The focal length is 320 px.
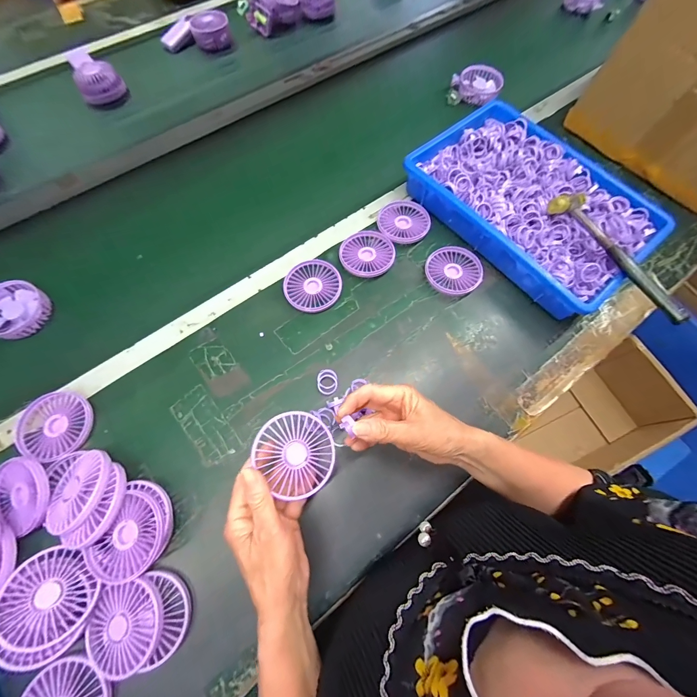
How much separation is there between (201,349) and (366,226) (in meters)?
0.336

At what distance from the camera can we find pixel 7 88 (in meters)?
0.675

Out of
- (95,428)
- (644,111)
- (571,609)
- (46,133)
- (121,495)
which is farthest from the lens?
(46,133)

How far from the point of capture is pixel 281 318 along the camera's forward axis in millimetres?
475

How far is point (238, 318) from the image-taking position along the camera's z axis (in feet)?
1.537

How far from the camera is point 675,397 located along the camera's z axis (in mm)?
696

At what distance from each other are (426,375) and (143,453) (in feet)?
1.297

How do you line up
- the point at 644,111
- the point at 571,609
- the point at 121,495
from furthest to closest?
the point at 644,111, the point at 121,495, the point at 571,609

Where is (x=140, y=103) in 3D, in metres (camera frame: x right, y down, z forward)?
(-0.474, -0.557, 0.717)

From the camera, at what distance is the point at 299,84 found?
70.2 centimetres

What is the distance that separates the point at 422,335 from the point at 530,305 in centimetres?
18.1

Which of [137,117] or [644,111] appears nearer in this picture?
[644,111]

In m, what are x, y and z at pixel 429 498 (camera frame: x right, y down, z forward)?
(0.103, 0.192, 0.402)

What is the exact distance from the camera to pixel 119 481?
0.356 m

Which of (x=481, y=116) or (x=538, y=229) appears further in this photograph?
(x=481, y=116)

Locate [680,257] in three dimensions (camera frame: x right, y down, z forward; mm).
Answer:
(561, -153, 532)

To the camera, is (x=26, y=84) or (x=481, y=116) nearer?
(x=481, y=116)

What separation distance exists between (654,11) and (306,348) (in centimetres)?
73.2

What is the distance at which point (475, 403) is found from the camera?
0.447 metres

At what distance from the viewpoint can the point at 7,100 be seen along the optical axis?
0.666 meters

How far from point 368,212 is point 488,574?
1.731 feet

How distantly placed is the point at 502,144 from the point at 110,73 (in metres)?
0.797

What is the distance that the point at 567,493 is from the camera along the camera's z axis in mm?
333
